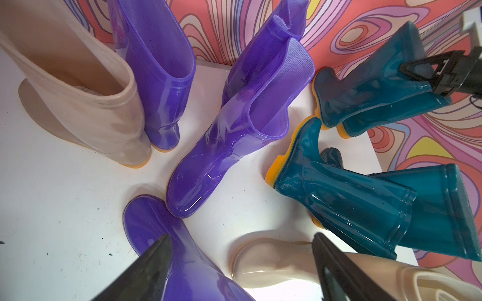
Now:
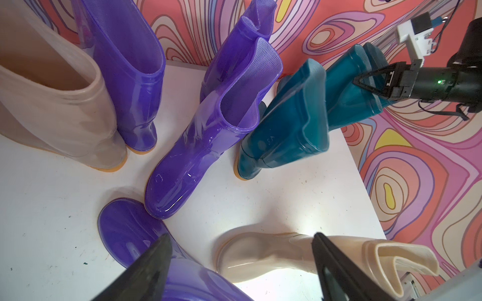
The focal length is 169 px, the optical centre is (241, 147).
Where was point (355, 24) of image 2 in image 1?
[392, 20]
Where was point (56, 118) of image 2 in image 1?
[91, 120]
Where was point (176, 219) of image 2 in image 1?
[194, 218]
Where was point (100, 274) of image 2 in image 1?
[122, 266]
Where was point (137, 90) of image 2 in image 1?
[166, 94]
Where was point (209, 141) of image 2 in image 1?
[232, 144]
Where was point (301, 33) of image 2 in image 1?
[331, 31]
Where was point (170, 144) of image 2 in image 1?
[192, 143]
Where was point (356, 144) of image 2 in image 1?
[384, 151]
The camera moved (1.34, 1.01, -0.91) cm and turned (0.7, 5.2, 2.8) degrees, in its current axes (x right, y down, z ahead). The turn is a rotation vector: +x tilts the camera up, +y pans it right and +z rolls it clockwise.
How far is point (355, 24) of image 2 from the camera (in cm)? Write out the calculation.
Same point in image 1: (392, 20)
Lens distortion: small, but non-square pixels can throw off triangulation
Estimated depth ≈ 57.3 cm
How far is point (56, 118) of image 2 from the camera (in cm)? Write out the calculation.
Same point in image 1: (91, 120)
Lens distortion: small
With the camera's turn undone = (91, 120) rotated by (-0.7, -5.2, -2.8) degrees = (60, 128)
Parallax in y = 128 − 118 = 10 px
Pixels from centre = 128 − 147 = -19 px
Depth = (focal length × move down − pixels from centre × move ahead) / parallax = (169 × 1.01 − (-19) × (-0.91)) / 10 = (170.69 − 17.29) / 10 = 153.4 / 10 = 15.3 cm
